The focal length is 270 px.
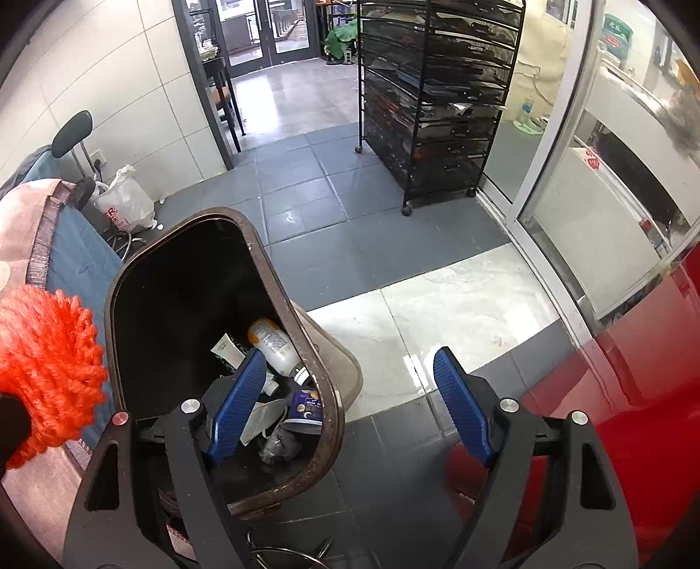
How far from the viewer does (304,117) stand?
1.744 meters

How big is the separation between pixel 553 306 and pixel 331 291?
2.556 ft

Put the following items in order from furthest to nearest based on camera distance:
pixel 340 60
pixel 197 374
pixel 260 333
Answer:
pixel 340 60
pixel 260 333
pixel 197 374

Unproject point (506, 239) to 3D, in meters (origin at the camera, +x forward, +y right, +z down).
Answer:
(0.899, 0.592, -0.172)

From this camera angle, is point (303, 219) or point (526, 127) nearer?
point (303, 219)

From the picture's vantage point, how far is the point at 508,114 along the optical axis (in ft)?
4.381

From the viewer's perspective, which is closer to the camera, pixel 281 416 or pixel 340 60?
pixel 281 416

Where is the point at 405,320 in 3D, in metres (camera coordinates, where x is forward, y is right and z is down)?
(0.761, 0.156, 0.105)

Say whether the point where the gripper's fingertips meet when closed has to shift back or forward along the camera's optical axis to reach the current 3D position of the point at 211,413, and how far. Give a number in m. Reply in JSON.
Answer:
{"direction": "back", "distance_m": 0.059}

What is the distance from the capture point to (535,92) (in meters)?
1.187

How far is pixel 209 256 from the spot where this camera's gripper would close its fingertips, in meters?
0.271

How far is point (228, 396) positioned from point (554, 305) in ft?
3.325

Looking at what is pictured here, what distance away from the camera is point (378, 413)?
0.633m

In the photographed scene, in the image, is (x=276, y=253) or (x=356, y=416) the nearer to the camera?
(x=356, y=416)

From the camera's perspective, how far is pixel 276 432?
1.250 ft

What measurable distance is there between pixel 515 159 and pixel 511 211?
23.88 inches

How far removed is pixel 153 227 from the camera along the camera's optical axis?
1024 mm

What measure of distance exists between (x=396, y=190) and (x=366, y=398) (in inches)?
30.93

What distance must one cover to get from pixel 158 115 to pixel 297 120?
3.785 feet

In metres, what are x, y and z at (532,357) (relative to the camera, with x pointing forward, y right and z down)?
(0.676, 0.560, 0.227)

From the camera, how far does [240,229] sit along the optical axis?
0.832 feet

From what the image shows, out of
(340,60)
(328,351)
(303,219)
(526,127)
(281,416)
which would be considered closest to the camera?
(281,416)

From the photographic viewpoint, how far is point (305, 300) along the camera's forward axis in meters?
0.805

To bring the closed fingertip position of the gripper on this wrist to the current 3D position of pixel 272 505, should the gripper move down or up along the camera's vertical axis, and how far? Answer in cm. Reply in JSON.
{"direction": "down", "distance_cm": 11.9}

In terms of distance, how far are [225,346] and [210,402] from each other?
0.387 m

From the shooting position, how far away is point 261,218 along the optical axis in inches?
39.08

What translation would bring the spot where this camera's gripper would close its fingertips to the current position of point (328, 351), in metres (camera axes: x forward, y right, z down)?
(0.376, -0.046, 0.092)
